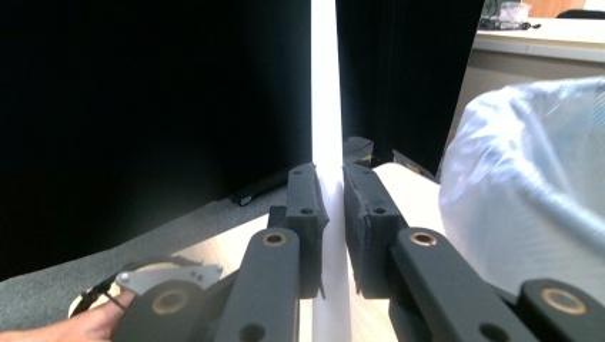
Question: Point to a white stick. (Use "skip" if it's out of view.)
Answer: column 324, row 86

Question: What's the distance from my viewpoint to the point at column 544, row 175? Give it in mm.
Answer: roughly 219 mm

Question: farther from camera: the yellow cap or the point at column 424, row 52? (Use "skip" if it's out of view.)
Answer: skip

